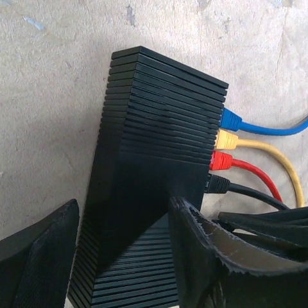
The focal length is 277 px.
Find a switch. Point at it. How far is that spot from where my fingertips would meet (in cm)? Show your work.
Where the fingertips would meet: pixel (127, 201), depth ≈ 14.8 cm
Switch: pixel (155, 142), depth ≈ 14.1 cm
Forward = object depth − fingertip depth = 14.1 − 14.8 = -0.7 cm
Right of the fingertips ≈ 1.4 cm
Down from the fingertips ≈ -3.1 cm
Total distance = √(forward² + right² + down²) = √((-0.7)² + 1.4² + (-3.1)²) = 3.5 cm
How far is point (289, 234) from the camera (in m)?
0.168
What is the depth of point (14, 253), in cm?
7.5
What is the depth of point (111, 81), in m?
0.146
